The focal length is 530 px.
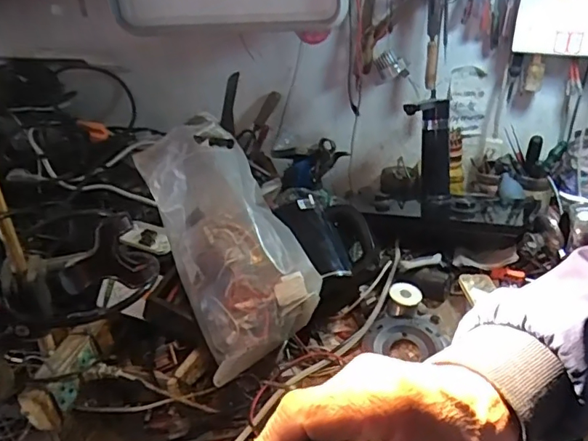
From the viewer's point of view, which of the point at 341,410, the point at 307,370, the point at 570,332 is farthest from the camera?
the point at 307,370

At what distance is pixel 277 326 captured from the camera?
666 mm

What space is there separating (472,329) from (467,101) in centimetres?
89.9

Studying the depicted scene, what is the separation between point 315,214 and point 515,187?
483mm

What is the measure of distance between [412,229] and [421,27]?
0.415 metres

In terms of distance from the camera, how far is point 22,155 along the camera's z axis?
103.3 cm

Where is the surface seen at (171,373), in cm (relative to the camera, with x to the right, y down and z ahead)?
(-16.8, 21.2, 73.8)

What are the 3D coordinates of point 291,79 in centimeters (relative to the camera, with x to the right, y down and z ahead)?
(-0.4, -29.9, 111.8)

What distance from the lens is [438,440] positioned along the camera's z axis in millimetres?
229

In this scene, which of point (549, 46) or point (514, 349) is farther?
point (549, 46)

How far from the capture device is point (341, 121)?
121.6 centimetres

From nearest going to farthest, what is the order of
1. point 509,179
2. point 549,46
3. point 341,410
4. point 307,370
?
point 341,410 < point 307,370 < point 549,46 < point 509,179

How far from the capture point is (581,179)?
105.4 cm

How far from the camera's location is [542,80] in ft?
3.444

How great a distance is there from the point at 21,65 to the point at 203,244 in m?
0.729

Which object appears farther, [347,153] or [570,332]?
[347,153]

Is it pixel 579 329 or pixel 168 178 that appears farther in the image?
pixel 168 178

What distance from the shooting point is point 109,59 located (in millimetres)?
1426

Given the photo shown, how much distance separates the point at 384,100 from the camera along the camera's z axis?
1.131m

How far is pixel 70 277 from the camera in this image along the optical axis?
1.561ft

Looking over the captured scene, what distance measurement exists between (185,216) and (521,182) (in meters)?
0.725

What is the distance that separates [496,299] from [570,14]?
86.9cm

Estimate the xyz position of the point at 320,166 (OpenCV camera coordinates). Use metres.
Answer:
(0.060, -0.118, 1.158)
